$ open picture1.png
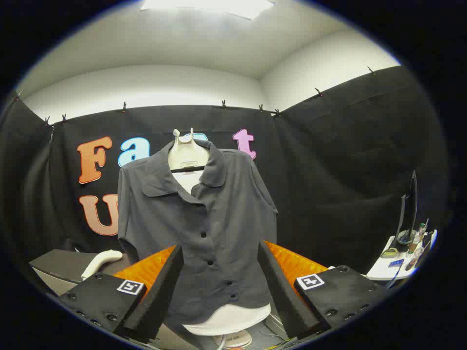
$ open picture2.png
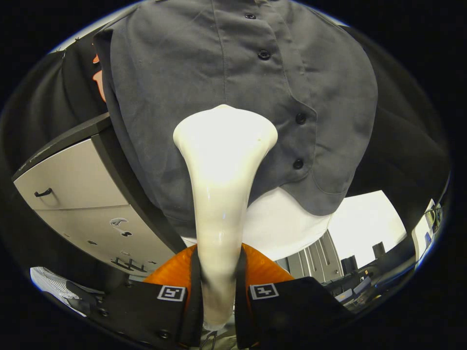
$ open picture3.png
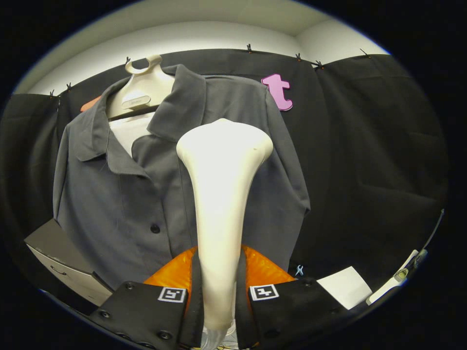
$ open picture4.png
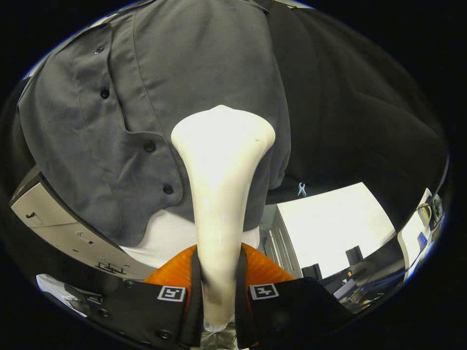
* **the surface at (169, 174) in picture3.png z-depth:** 19 cm
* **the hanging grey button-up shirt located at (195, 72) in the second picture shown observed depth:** 16 cm
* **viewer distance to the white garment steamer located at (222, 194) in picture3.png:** 12 cm
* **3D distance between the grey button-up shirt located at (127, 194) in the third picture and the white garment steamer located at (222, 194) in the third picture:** 14 cm
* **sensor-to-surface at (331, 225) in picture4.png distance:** 55 cm
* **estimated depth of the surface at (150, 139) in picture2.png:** 19 cm
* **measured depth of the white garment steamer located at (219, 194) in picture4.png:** 12 cm
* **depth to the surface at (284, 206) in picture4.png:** 66 cm
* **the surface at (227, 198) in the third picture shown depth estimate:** 12 cm
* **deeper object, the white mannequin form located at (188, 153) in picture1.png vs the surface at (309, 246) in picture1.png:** the surface at (309, 246) in picture1.png
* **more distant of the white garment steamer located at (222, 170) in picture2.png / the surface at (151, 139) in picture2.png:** the surface at (151, 139) in picture2.png
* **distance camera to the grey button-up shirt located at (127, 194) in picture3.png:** 17 cm
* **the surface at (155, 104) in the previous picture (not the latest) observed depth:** 18 cm
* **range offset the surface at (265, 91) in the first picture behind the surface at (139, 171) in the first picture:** 152 cm
